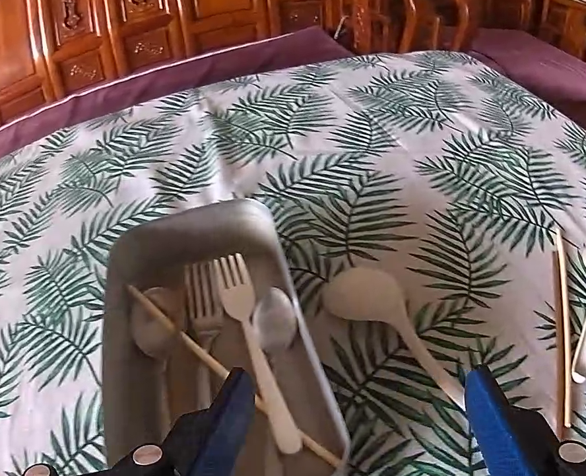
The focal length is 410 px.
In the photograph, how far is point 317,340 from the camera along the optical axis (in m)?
0.27

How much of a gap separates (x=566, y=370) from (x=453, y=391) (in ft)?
0.28

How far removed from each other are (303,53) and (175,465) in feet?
3.52

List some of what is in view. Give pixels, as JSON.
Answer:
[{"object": "tray", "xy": [318, 379]}]

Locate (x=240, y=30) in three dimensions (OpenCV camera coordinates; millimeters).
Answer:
(-182, -637, 1134)

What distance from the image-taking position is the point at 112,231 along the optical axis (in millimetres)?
375

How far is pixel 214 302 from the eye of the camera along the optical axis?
0.29 m

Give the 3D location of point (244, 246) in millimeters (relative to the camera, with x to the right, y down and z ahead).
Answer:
(-38, 6, 315)

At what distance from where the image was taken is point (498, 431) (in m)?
0.08

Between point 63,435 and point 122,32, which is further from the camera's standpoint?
point 122,32

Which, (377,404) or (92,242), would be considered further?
(92,242)

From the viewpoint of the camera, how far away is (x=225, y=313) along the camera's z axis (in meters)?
0.29

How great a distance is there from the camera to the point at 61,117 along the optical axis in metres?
0.93

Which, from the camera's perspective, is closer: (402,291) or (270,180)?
(402,291)

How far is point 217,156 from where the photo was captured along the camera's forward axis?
44.2cm

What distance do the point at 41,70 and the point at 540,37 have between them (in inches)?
68.36

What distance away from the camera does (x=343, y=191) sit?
14.77 inches

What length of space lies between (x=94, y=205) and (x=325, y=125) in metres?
0.28
